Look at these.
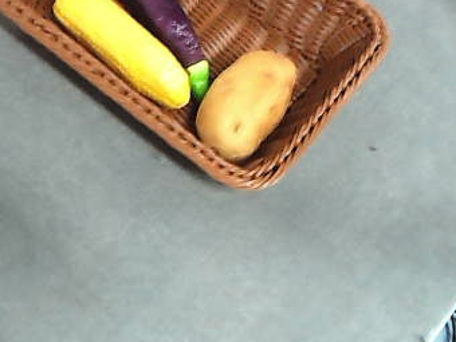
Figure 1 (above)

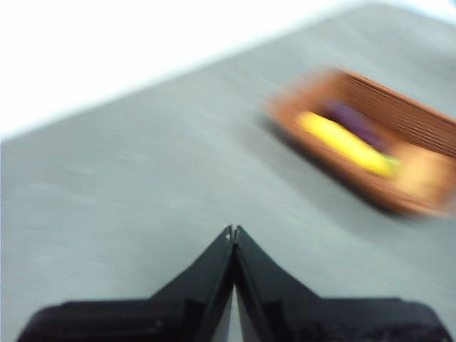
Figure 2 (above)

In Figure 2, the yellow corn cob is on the right.
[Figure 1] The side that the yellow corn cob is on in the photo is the left.
